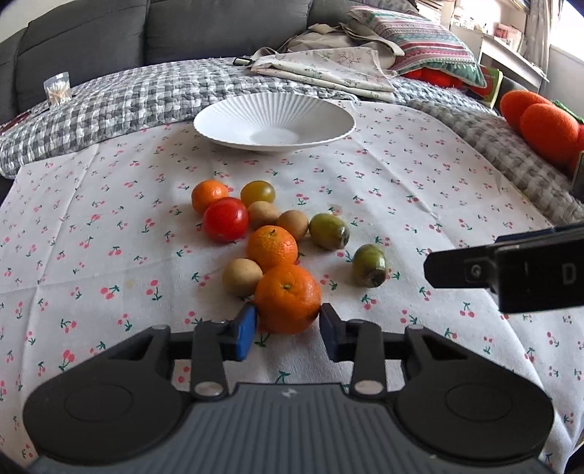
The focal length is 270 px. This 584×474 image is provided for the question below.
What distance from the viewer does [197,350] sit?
77mm

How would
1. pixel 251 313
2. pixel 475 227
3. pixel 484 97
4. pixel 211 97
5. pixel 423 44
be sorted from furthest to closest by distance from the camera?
pixel 484 97 > pixel 423 44 > pixel 211 97 > pixel 475 227 > pixel 251 313

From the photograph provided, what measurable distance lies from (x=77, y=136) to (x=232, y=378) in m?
0.47

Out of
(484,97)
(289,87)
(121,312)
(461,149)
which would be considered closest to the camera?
(121,312)

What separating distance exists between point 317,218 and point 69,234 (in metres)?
0.26

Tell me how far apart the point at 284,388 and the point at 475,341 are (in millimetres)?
181

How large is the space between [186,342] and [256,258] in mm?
107

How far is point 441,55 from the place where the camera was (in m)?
0.52

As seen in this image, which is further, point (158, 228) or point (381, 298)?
point (158, 228)

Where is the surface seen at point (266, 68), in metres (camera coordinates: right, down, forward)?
(-0.043, -0.348, 0.453)

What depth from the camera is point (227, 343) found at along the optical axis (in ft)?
0.32

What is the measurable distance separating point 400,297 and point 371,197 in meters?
0.12

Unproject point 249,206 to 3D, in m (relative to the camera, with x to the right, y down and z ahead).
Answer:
(-0.036, -0.036, 0.245)

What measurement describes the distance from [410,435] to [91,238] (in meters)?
0.29

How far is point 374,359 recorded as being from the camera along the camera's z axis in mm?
73

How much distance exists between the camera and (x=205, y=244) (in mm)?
220

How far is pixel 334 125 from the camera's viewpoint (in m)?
0.35

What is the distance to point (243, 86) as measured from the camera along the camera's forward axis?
43.2cm

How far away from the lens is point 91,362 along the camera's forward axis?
59mm

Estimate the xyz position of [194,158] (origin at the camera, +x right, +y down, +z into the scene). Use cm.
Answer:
(-11.7, -10.8, 31.4)

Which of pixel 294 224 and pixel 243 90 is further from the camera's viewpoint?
pixel 243 90

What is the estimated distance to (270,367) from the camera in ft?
0.50

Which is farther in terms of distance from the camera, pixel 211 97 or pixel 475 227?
pixel 211 97
